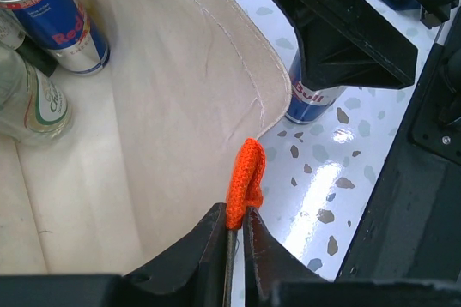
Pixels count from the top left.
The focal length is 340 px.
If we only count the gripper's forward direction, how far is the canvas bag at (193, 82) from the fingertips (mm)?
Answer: About 107 millimeters
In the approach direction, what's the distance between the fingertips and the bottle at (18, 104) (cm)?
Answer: About 12.0 centimeters
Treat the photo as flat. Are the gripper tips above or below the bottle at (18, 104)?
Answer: Below
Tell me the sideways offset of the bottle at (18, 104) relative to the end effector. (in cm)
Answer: 17.2 centimeters left
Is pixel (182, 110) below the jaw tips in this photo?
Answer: No
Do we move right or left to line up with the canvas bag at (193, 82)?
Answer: Left
